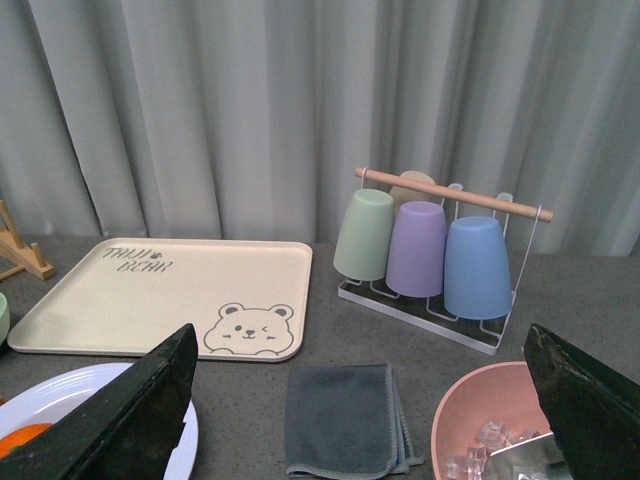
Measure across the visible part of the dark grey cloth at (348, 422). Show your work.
Actual size: about 12.2 cm
Edges: (285, 424), (404, 421)
Apparent size = sqrt((404 - 285)^2 + (424 - 421)^2) = 119 px
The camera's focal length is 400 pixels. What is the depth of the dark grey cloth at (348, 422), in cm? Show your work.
Depth = focal length * actual size / apparent size = 400 * 12.2 / 119 = 41.0 cm
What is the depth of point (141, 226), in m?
0.753
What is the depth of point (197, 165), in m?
0.670
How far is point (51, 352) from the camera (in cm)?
49.9
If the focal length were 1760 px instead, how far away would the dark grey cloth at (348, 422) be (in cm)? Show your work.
Depth = focal length * actual size / apparent size = 1760 * 12.2 / 119 = 180.4 cm
